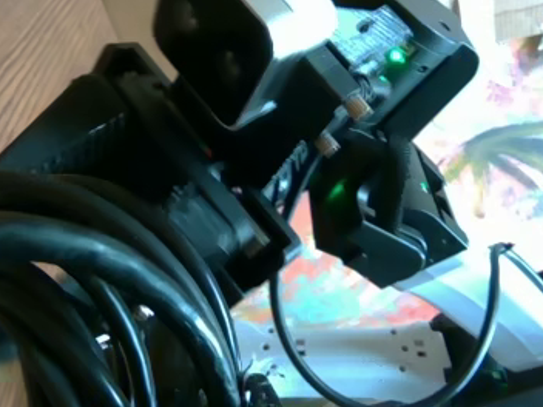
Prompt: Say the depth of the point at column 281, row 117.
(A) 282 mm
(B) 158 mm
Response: B

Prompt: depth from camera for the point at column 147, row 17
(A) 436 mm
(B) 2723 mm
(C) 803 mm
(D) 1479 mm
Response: C

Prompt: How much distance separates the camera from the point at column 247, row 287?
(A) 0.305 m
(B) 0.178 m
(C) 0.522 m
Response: B

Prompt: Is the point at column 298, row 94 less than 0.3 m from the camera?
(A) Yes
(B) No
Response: A

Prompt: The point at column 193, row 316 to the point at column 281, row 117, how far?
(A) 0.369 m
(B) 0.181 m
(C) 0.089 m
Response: C

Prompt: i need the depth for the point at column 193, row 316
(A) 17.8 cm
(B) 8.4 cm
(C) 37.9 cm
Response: B

